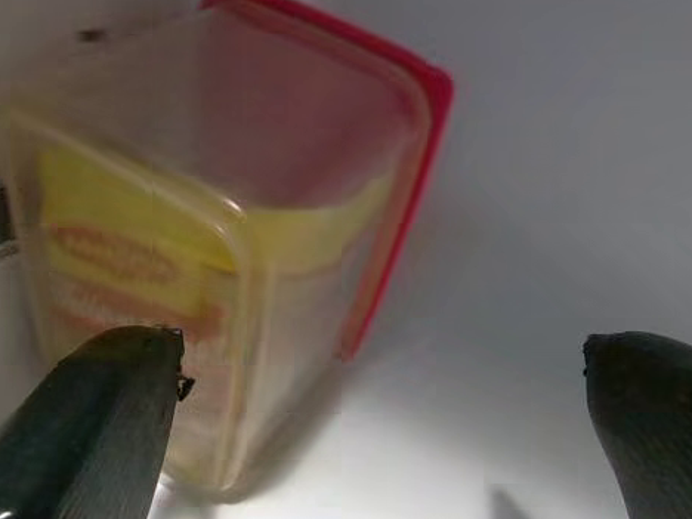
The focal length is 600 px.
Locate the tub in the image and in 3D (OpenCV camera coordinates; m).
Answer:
(216, 221), at (-0.021, -0.006, 0.095)

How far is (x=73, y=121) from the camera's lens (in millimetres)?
100

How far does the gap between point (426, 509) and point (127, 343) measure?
0.318 ft

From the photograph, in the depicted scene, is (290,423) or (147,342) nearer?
(147,342)

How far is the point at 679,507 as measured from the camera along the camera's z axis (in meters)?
0.07

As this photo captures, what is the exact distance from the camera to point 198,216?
0.314ft

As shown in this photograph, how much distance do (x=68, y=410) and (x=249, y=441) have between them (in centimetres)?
7.2

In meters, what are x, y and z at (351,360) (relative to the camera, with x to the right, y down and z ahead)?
(0.001, 0.030, 0.175)

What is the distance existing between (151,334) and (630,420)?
69mm

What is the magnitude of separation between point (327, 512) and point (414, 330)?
7.0 cm

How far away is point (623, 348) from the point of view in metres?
0.09

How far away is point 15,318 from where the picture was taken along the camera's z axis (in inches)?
4.81

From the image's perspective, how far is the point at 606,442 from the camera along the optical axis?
90mm

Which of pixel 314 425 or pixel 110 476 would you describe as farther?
pixel 314 425

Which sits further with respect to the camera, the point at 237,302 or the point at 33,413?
the point at 237,302

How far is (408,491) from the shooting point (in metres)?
0.15

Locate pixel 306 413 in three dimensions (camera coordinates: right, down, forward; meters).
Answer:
(-0.011, 0.041, 0.157)

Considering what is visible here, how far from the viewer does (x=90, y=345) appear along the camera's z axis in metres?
0.08
